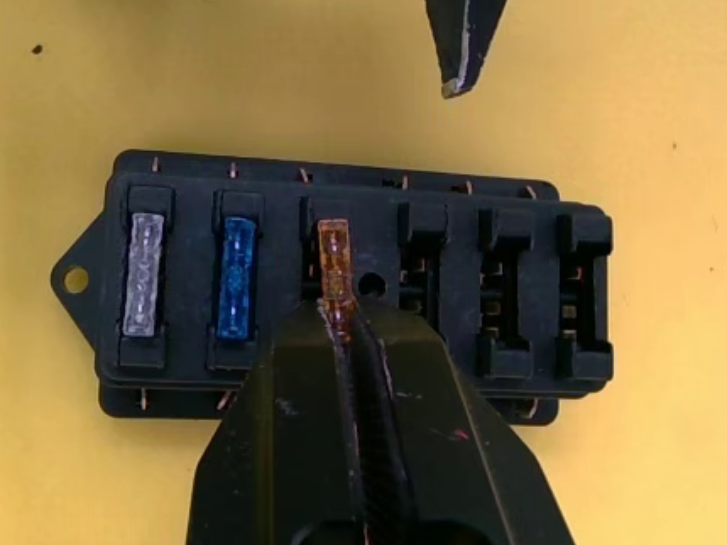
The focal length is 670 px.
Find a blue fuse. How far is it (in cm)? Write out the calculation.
Position in the image: (239, 276)
Opposite edges: (233, 341), (241, 218)
Size in pixels = √((241 − 233)² + (341 − 218)²) = 123 px
Actual size ≈ 2.0 cm
Distance from the camera = focal length × actual size ÷ size in pixels = 670 × 2.0 ÷ 123 = 10.9 cm
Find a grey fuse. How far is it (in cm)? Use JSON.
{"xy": [144, 273], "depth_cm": 10.8}
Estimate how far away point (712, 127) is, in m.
0.158
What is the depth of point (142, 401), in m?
0.117
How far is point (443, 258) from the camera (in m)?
0.117
